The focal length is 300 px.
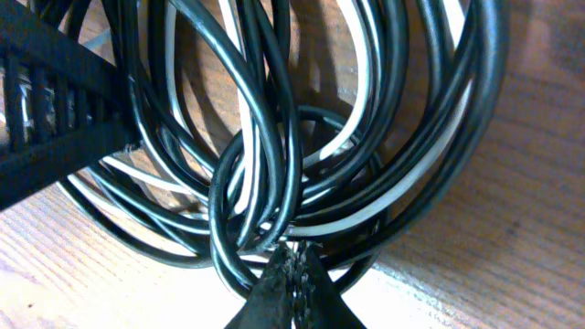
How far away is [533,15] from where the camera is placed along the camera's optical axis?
6.6 cm

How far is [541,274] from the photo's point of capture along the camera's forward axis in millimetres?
78

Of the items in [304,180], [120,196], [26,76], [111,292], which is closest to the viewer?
[26,76]

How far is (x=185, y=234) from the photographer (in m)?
0.115

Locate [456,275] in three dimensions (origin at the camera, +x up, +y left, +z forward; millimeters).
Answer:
(-33, -49, 86)

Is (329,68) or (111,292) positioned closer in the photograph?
(329,68)

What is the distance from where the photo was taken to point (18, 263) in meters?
0.181

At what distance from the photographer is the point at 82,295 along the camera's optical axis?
0.163 metres

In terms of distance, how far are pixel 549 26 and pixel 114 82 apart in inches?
4.45

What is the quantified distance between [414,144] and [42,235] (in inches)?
7.74

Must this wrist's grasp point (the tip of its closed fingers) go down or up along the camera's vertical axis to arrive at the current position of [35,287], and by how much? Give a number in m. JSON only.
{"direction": "down", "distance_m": 0.042}

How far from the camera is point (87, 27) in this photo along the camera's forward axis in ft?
0.380

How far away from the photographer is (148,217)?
0.119 m

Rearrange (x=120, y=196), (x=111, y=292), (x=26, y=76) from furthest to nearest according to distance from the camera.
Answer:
1. (x=111, y=292)
2. (x=120, y=196)
3. (x=26, y=76)

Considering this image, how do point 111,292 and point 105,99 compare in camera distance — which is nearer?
point 105,99

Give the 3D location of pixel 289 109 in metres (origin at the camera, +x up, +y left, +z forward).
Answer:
(0.014, 0.000, 0.078)

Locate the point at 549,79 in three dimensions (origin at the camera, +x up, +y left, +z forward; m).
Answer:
(0.019, -0.060, 0.068)

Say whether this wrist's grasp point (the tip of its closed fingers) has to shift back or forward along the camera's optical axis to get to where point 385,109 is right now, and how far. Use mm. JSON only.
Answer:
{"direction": "back", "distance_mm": 19}

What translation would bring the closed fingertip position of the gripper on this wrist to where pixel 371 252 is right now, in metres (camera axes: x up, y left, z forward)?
(0.009, -0.024, -0.009)

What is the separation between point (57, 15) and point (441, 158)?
0.127 meters

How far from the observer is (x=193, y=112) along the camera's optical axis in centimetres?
10.7

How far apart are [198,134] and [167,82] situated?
0.80 inches

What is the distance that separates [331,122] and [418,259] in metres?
0.049

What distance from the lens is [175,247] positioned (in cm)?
12.7

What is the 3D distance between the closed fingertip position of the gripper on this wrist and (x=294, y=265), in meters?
0.017
